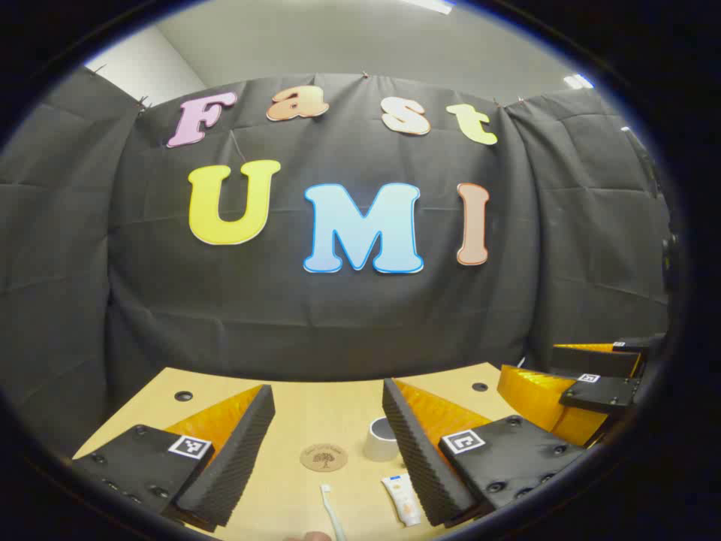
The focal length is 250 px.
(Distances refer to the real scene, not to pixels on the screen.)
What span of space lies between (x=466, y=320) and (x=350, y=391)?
592 millimetres

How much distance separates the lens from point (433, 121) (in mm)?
1044

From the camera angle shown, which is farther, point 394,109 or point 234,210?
point 394,109

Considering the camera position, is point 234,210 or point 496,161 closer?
point 234,210

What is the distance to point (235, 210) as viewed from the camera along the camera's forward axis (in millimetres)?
871

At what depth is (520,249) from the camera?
3.259 ft

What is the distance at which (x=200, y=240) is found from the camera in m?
0.83

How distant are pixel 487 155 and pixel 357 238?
0.93m

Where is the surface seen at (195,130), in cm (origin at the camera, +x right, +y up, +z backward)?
(-86.1, 89.9, -85.5)

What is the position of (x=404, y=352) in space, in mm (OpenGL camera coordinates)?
(190, -380, -919)

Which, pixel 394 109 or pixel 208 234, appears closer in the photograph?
pixel 208 234

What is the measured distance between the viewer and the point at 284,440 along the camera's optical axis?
0.40m

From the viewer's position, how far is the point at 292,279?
888 millimetres

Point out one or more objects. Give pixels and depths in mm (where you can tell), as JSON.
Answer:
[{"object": "white cup", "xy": [381, 439], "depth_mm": 339}, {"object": "white toothpaste tube", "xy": [402, 497]}, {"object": "wooden desktop", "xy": [309, 413], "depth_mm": 542}, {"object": "round brown coaster", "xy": [324, 457]}, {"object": "white toothbrush", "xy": [335, 521]}]

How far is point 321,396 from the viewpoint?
25.67 inches

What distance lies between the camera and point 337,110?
0.99 m

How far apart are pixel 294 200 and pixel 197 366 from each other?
36.81 inches

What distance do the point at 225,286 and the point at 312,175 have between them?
0.65m
